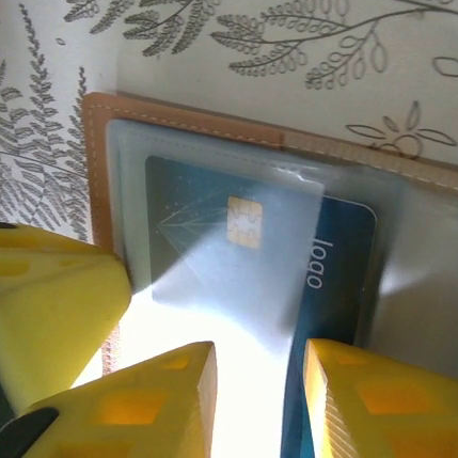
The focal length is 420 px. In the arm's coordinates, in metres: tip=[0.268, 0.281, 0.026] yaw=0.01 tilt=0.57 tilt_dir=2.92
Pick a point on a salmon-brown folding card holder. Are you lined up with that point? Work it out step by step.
Salmon-brown folding card holder: pixel (263, 236)
Where the gripper would land: (282, 338)
Offset right in the image ≈ -0.005 m
Offset up in the image ≈ 0.026 m
Image right, in the arm's axes = (cos(yaw), sin(yaw)) = (cos(0.01), sin(0.01)) = (1.000, 0.010)
Image up, in the arm's axes = (-sin(yaw), cos(yaw)) = (-0.010, 1.000)
Move = offset right × image right + offset up × image up = -0.005 × (1.000, 0.010) + 0.026 × (-0.010, 1.000) = (-0.005, 0.026) m
New position = tip + move = (0.268, 0.281) + (-0.005, 0.026) = (0.263, 0.307) m
Length of the move = √((-0.005)² + 0.026²) = 0.026 m
Lined up (within 0.02 m)? 0.026 ≥ 0.02, so no
